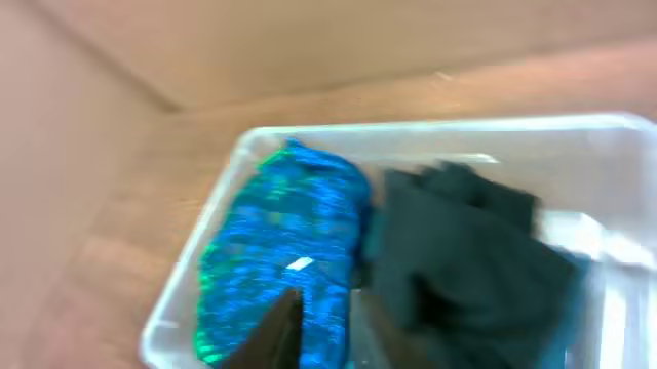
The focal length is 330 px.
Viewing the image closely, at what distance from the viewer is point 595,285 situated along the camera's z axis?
271mm

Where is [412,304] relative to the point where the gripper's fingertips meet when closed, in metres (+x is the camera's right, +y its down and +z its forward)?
(0.059, 0.048, 0.130)

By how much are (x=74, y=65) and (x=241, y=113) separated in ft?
1.434

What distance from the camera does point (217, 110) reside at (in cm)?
76.5

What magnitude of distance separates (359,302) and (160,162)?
82.4 centimetres

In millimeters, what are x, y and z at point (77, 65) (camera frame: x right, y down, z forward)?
(-582, -278, 774)

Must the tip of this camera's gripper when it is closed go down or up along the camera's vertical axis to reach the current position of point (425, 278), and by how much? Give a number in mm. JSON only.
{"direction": "down", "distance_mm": 30}

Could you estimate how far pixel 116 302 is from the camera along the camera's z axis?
0.625 meters

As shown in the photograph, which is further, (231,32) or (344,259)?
(231,32)

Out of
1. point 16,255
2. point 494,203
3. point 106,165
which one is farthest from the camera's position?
point 106,165

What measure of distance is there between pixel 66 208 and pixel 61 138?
6.51 inches

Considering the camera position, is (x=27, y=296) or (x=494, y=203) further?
(x=27, y=296)

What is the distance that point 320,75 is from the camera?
0.580m

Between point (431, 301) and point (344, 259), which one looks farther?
point (344, 259)

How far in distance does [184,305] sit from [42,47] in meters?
0.737

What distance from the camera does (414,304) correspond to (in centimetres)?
22.5

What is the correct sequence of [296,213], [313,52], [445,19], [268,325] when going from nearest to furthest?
[268,325] → [296,213] → [445,19] → [313,52]

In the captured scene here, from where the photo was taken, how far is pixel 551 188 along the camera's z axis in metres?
0.285

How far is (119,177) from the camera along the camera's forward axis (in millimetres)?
871

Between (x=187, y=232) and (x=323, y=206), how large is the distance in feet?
1.265

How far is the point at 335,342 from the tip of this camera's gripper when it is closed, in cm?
20.2

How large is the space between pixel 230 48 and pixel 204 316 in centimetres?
46.3

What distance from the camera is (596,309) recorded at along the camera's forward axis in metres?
0.265

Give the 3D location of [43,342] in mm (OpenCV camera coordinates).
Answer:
(-593, 337, 695)

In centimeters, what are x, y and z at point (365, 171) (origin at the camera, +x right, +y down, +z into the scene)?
(4.6, -1.3, 37.7)

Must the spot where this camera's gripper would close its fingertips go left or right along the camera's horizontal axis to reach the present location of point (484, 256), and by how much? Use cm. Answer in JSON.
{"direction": "right", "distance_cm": 10.8}

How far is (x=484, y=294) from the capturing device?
216mm
